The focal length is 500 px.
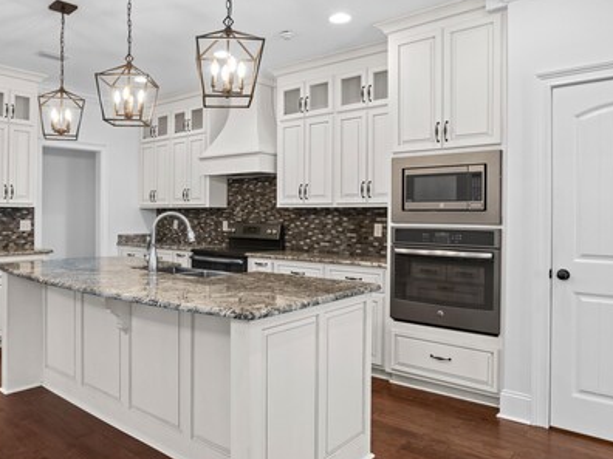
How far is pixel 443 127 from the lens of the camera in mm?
3685

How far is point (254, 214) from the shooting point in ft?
18.3

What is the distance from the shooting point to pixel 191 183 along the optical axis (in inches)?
225

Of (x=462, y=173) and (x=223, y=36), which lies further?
(x=462, y=173)

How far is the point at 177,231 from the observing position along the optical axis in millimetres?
6462

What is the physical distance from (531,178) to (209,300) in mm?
2280

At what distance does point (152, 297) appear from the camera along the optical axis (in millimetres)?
2023

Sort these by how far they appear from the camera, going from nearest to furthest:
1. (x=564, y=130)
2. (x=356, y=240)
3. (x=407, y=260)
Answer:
1. (x=564, y=130)
2. (x=407, y=260)
3. (x=356, y=240)

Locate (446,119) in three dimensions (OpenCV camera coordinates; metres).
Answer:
(0.95, -0.76, 3.67)

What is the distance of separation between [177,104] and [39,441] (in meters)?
4.27

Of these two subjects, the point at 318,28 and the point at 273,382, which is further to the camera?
the point at 318,28

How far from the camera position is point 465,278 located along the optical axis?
357 cm

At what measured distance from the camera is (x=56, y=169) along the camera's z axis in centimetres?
603

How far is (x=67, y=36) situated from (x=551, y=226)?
382 centimetres

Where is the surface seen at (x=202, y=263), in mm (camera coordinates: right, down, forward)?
(-1117, 362, 5191)

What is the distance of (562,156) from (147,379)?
2721 millimetres

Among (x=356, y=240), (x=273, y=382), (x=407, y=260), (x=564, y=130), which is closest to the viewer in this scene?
(x=273, y=382)

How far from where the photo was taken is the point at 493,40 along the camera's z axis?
3.50 meters

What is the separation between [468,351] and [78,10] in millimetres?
3625

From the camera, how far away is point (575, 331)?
3.19m

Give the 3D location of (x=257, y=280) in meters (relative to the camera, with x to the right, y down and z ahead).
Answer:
(-0.27, 0.27, 2.63)

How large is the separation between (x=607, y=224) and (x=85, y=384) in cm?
323

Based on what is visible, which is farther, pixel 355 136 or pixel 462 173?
pixel 355 136
